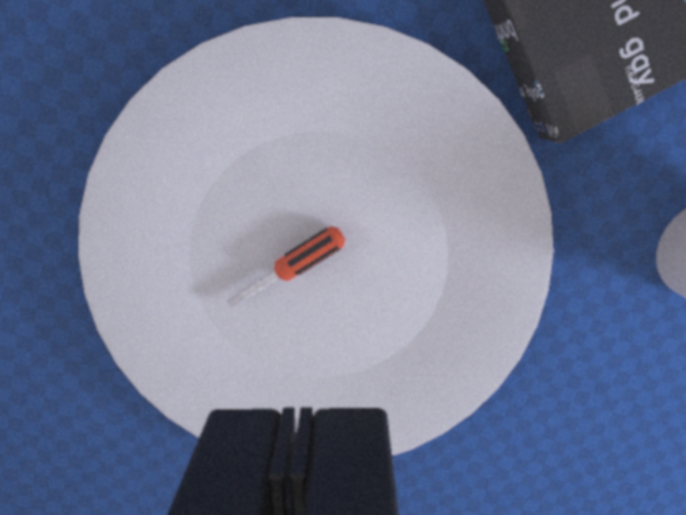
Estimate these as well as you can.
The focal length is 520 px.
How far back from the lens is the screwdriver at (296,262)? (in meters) 0.293 m, roughly.
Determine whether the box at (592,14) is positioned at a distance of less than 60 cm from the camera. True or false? true
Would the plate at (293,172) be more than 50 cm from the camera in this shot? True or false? false
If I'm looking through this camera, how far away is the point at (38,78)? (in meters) 0.279 m or so.
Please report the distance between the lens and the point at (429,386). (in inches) Estimated at 12.9 in.
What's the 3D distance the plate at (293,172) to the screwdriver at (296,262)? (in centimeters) roughly 5.0 cm
